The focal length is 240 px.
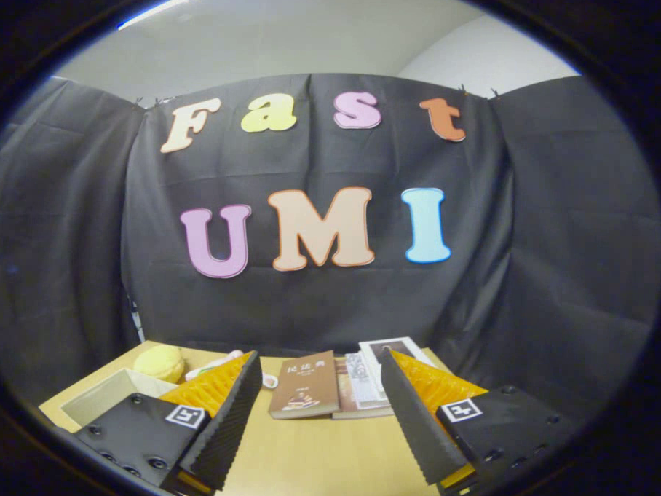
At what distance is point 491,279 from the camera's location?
2.721ft

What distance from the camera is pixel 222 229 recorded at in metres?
0.870

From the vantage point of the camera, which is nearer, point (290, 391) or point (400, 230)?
point (290, 391)

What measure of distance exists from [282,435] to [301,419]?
2.88 inches

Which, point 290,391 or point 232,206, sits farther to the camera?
point 232,206

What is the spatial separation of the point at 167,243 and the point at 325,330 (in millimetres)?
786

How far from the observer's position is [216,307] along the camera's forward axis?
0.858 meters

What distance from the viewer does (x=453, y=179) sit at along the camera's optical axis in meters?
0.851

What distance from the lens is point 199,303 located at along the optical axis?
853 millimetres

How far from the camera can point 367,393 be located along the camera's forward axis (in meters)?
0.432

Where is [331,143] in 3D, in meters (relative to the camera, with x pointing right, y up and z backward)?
(0.007, 0.473, -0.864)

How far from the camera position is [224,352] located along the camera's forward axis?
0.822m

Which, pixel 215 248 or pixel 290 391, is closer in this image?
pixel 290 391

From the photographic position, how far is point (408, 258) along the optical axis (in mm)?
854

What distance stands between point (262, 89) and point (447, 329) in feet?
4.915

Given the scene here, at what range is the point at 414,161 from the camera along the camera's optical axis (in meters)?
0.858

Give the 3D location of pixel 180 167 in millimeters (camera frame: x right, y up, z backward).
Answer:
(-669, 429, -868)

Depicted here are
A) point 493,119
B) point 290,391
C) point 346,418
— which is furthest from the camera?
point 493,119

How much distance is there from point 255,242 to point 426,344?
826 millimetres

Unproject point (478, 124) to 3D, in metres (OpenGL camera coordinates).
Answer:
(0.717, 0.697, -0.839)

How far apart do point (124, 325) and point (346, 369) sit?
39.94 inches

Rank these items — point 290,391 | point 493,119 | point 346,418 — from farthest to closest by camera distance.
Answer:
point 493,119
point 290,391
point 346,418

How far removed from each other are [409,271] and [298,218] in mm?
466
